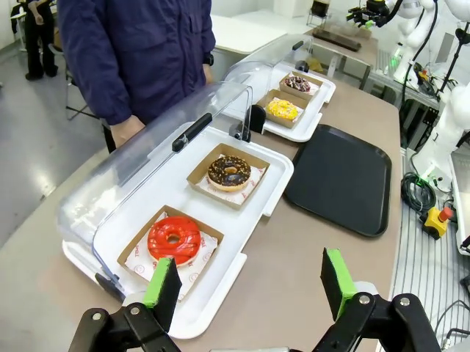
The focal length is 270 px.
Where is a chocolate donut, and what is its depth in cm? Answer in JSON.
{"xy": [229, 172], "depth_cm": 56.9}
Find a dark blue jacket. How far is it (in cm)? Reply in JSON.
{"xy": [134, 51], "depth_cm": 56.3}
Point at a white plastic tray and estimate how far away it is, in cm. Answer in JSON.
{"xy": [194, 313], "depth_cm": 38.5}
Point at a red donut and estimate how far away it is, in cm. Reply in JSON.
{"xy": [175, 235], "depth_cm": 45.2}
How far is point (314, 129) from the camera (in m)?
0.755
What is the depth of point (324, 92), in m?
0.918
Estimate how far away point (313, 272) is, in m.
0.458
